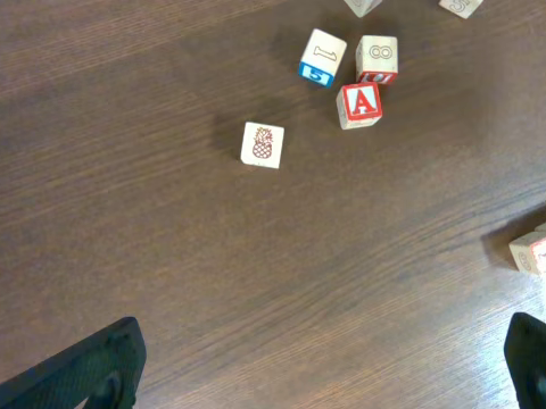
**Question:** How far must the end effector move forward until its tips are level with the blue-printed block at (x=317, y=75)? (Unit: cm)
**Answer:** 25.8 cm

**Question:** What's the fingertip-to-target distance if the target is the cube at (x=324, y=50)? (Unit: cm)
**Answer:** 26.0 cm

**Question:** Is the arm lined up on the blue-printed block at (x=317, y=75), give or take 1.6 cm?
**Answer:** no

